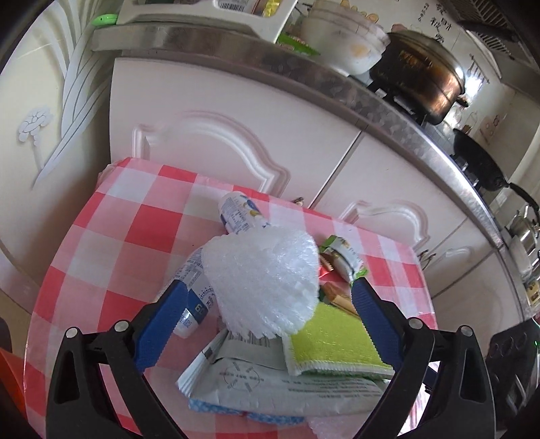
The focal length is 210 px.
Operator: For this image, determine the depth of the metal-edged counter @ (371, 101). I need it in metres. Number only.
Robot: 0.209
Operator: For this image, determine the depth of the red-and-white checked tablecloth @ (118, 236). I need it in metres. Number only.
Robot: 0.178
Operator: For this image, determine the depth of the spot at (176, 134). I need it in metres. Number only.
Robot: 0.276
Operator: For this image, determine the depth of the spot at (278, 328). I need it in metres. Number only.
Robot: 0.119
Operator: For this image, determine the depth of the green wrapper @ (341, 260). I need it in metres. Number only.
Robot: 0.252
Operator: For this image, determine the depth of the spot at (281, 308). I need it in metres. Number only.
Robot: 0.120
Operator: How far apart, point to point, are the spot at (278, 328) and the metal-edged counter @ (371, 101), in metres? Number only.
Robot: 0.268
